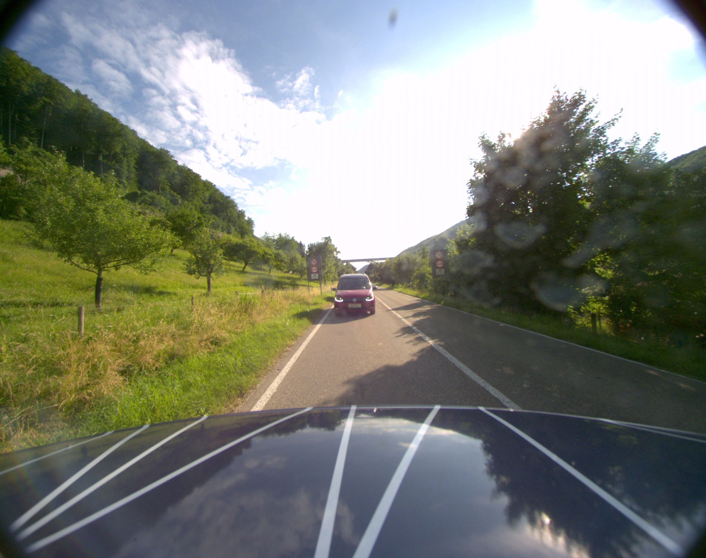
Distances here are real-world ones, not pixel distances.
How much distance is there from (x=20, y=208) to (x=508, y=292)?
162 ft

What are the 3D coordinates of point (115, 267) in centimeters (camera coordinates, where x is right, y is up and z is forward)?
(-874, 51, 909)

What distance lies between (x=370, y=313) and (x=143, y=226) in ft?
28.2

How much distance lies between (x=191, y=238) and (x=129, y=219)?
3122cm

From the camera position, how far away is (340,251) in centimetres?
6054

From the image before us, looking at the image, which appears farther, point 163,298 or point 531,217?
point 163,298

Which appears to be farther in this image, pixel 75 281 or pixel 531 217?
pixel 75 281

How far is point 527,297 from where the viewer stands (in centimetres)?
1221

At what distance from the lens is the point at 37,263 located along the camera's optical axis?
16.9 meters

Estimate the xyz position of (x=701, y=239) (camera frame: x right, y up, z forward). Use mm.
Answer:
(6057, 733, 4327)

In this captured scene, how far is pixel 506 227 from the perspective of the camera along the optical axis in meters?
9.28

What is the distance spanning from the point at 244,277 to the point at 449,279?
92.6ft

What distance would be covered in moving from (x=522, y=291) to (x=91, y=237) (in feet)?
56.2

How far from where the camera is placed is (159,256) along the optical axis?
9.83 meters

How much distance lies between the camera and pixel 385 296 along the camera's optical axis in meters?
21.7

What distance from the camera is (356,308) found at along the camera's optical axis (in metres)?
10.1

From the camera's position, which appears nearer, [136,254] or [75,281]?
[136,254]

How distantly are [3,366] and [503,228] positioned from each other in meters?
12.5

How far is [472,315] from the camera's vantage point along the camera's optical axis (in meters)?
10.1

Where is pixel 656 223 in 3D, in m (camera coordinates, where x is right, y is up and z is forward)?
(6.37, 1.23, 5.22)

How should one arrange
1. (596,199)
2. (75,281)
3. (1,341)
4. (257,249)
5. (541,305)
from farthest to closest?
(257,249) → (75,281) → (541,305) → (596,199) → (1,341)

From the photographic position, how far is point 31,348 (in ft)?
13.8

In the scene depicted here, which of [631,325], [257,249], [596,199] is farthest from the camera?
[257,249]
